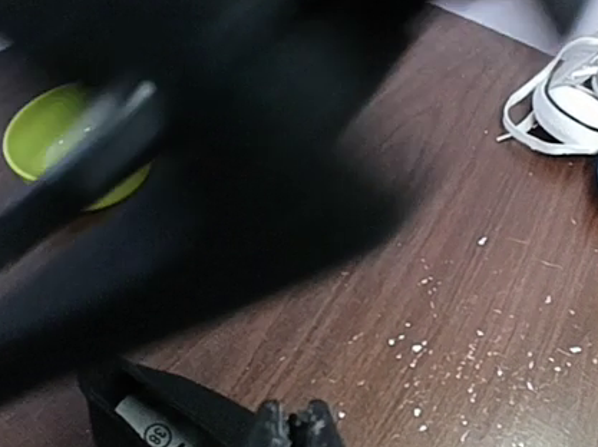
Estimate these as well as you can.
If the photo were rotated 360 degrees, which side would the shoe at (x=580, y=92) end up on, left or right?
right
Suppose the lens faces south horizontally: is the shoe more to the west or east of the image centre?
west
